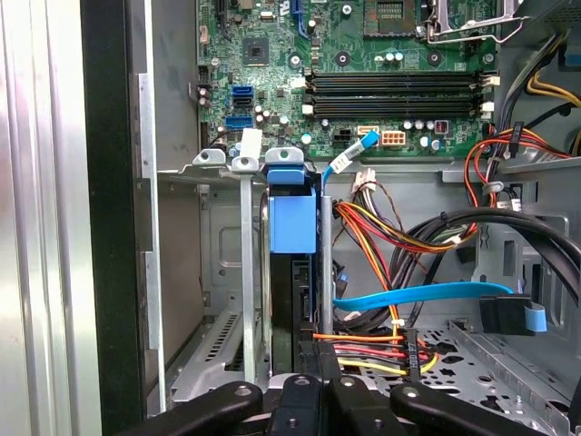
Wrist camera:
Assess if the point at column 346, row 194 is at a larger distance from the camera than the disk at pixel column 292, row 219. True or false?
True.
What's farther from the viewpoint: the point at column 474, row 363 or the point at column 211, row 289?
The point at column 211, row 289.
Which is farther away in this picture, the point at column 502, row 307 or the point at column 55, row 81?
The point at column 55, row 81.
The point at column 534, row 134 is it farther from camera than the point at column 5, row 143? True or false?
False.
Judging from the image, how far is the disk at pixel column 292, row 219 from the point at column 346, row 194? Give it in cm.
15.9 centimetres.
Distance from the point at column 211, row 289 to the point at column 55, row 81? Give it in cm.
23.5 centimetres.
